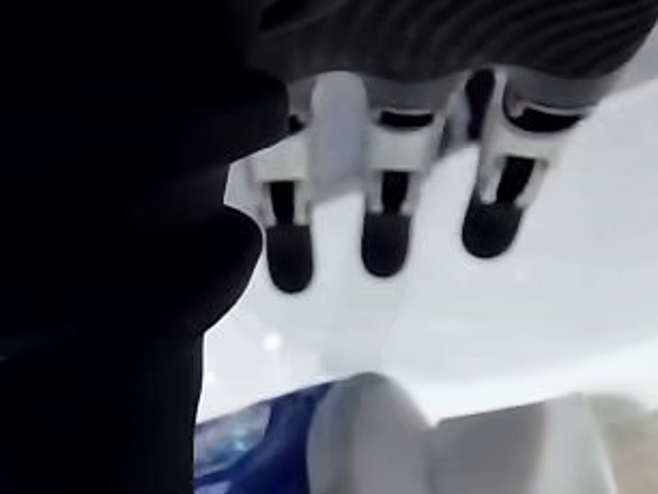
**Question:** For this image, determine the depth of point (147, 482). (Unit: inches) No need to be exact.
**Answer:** About 3in.

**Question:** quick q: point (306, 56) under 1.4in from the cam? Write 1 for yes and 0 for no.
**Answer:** 0

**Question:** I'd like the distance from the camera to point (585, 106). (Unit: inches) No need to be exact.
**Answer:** About 4in.

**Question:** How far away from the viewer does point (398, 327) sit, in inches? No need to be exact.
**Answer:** About 17in.

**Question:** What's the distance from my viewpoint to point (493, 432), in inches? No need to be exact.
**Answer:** About 4in.

